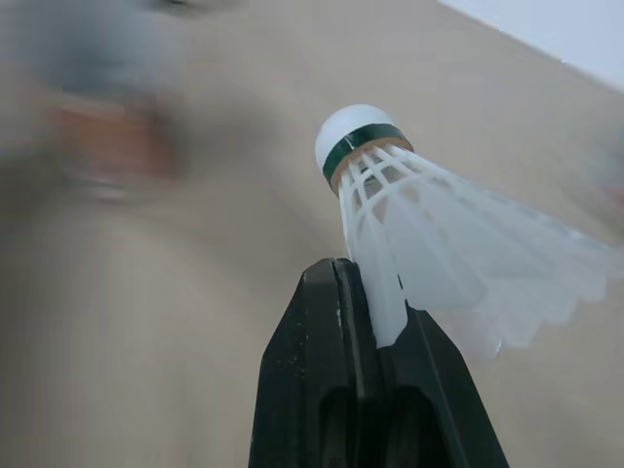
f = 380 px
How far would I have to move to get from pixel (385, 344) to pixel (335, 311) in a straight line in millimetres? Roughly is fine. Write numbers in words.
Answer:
ten millimetres
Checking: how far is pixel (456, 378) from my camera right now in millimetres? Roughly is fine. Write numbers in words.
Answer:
fifty-nine millimetres
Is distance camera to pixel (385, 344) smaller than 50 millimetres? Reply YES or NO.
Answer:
NO
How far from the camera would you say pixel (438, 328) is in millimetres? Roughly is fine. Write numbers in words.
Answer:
sixty-five millimetres
